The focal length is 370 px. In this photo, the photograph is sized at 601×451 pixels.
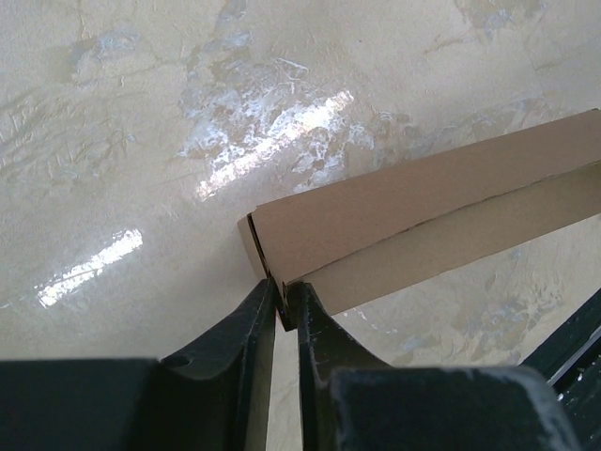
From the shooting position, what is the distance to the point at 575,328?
293 millimetres

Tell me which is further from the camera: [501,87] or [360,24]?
[501,87]

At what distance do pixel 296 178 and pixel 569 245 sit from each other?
22.8 cm

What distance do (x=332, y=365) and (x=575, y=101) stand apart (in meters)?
0.333

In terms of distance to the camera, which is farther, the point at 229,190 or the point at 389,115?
the point at 389,115

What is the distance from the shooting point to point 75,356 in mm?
215

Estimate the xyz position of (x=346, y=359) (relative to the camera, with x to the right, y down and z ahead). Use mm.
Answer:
(8, 27, 75)

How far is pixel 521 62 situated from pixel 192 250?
28.2 cm

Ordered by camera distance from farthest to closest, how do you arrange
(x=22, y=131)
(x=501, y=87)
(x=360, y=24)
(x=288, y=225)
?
(x=501, y=87), (x=360, y=24), (x=22, y=131), (x=288, y=225)

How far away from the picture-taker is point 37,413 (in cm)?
3.0

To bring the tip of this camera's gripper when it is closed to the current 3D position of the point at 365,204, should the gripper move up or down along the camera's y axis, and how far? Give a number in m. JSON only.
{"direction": "up", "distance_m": 0.034}

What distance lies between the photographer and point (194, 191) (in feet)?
0.752

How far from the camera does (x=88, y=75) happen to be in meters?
0.216

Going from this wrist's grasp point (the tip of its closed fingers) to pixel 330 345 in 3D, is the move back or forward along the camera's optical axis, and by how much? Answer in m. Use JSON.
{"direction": "back", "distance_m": 0.065}

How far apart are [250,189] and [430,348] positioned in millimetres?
171

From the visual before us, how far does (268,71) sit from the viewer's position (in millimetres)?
239

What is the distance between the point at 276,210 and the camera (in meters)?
0.147

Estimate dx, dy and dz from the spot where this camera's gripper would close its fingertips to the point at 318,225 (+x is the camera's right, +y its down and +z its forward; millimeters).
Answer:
(13, -25, -6)

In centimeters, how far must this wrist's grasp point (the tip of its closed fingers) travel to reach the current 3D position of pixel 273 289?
1.0

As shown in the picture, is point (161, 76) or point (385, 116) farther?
point (385, 116)

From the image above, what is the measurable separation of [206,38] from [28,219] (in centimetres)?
15.2

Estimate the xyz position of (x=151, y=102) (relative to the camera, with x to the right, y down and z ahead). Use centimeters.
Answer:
(-9.5, -7.7, 22.4)

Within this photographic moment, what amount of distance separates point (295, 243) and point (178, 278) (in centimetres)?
11.9

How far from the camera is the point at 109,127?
0.219 m

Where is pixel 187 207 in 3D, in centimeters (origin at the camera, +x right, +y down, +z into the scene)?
(-7.4, -1.3, 22.8)

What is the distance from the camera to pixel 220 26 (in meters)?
0.233

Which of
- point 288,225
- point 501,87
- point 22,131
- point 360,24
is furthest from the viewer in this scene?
point 501,87
